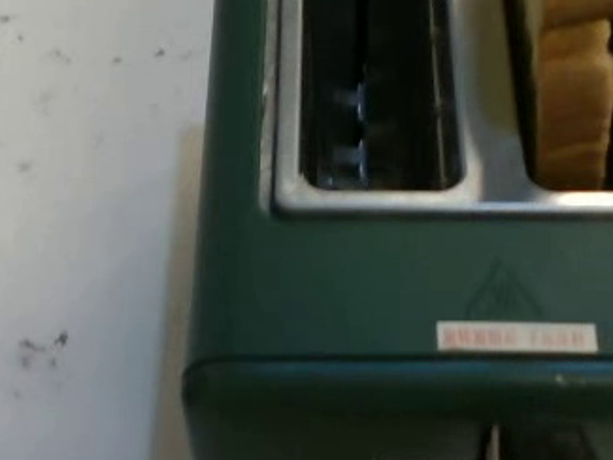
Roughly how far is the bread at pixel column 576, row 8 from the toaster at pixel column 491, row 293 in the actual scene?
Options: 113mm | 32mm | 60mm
60mm
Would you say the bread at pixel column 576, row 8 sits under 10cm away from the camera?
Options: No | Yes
No
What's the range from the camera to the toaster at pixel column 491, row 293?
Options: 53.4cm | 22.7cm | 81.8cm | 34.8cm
22.7cm
